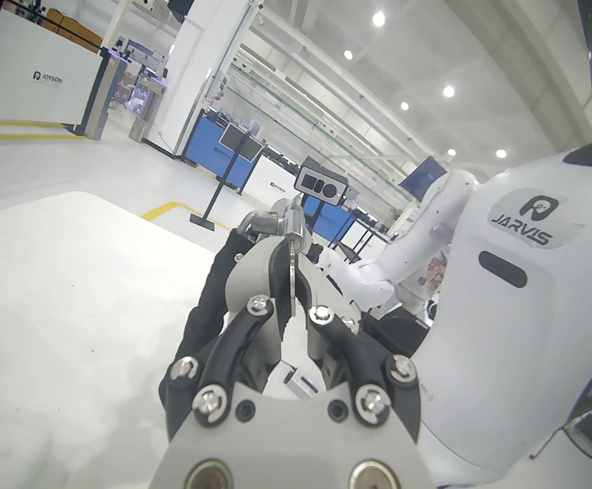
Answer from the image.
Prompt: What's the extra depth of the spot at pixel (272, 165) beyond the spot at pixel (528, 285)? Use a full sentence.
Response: Along the optical axis, the spot at pixel (272, 165) lies beyond the spot at pixel (528, 285) by 398.5 cm.

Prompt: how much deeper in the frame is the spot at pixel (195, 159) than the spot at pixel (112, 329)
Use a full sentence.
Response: From the camera, the spot at pixel (195, 159) is more distant than the spot at pixel (112, 329) by 374.3 cm.

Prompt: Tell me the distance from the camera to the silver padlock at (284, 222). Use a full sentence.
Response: From where the picture was taken, the silver padlock at (284, 222) is about 16.1 cm away.

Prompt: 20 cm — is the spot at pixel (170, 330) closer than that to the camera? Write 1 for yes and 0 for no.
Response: 0

